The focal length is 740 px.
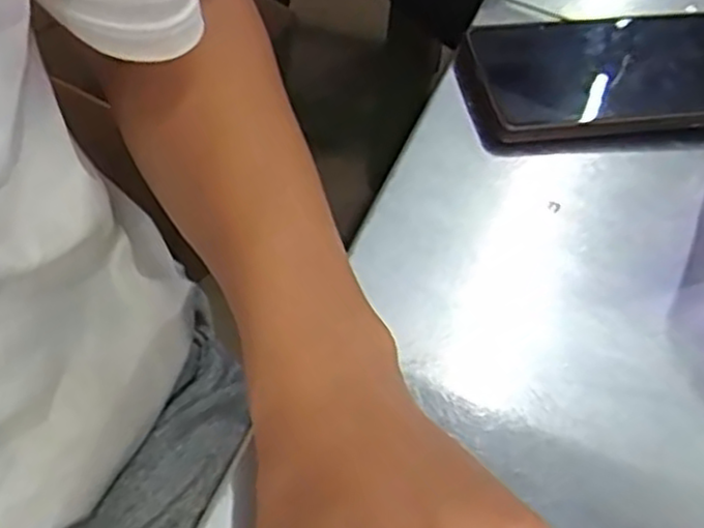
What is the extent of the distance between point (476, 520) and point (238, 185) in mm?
156

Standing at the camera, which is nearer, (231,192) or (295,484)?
(295,484)

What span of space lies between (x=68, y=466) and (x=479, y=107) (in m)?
0.276

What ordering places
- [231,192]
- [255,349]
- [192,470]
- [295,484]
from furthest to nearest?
1. [192,470]
2. [231,192]
3. [255,349]
4. [295,484]

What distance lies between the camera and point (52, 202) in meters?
0.333

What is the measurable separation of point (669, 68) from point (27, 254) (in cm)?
34.3

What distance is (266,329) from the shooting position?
25.7 cm

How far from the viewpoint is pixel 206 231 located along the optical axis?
31.0 cm

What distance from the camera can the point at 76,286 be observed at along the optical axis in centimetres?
38.3

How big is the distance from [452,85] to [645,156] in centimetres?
10.5

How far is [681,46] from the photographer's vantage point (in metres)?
0.423

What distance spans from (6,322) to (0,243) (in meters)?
0.042

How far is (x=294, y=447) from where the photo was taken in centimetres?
23.4

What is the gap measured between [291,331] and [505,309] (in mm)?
169

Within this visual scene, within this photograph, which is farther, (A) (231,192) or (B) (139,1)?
(A) (231,192)

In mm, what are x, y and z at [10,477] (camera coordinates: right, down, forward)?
(-158, 99, 334)

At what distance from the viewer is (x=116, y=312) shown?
394 millimetres

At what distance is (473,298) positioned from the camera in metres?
0.394

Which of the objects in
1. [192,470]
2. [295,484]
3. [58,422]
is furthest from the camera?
[192,470]

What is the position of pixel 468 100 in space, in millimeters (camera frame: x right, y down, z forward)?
(61, -87, 402)

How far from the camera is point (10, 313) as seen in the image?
1.084ft

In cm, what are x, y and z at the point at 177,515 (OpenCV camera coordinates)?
(-9.2, 13.1, 38.3)

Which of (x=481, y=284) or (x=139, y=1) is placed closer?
(x=139, y=1)
